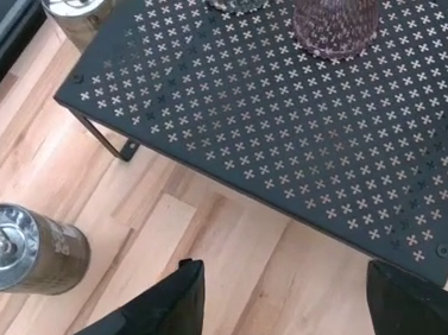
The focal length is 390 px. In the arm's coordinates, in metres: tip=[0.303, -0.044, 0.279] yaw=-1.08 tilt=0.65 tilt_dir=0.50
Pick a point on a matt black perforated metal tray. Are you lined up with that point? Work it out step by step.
Matt black perforated metal tray: at (354, 139)
Spot straight below the gripper: (268, 319)
Gap right in the picture ≈ 0.061 m
Gap up in the picture ≈ 0.121 m
Picture right, in the arm's axes = (cos(yaw), sin(yaw)) = (cos(-1.08), sin(-1.08)) = (0.471, -0.882)
Picture up, in the arm's axes = (-sin(yaw), cos(yaw)) = (0.882, 0.471)
Move = gap right × picture right + gap up × picture up = 0.061 × (0.471, -0.882) + 0.121 × (0.882, 0.471) = (0.135, 0.003) m
Goal = tip + move = (0.303, -0.044) + (0.135, 0.003) = (0.438, -0.041) m
Distance to move = √(0.135² + 0.003²) = 0.135 m
Lined up (within 0.02 m)? 0.135 ≥ 0.02, so no
